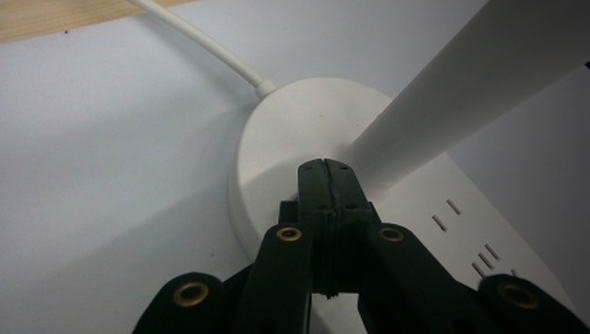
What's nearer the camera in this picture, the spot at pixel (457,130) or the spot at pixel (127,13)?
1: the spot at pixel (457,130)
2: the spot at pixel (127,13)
1
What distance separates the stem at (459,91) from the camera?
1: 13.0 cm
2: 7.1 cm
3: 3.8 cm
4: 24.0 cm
2
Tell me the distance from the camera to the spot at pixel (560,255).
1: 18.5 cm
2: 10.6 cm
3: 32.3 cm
1
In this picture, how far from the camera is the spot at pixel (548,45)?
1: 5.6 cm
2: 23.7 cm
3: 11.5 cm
1
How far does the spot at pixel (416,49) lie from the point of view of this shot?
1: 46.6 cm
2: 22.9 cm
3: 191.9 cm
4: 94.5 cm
2
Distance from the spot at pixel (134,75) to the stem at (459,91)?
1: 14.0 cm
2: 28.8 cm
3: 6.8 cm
1
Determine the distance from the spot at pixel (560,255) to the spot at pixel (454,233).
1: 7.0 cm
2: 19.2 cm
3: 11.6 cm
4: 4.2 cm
3
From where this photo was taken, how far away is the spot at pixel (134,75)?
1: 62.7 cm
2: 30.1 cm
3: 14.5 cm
3
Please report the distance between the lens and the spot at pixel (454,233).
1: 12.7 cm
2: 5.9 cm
1
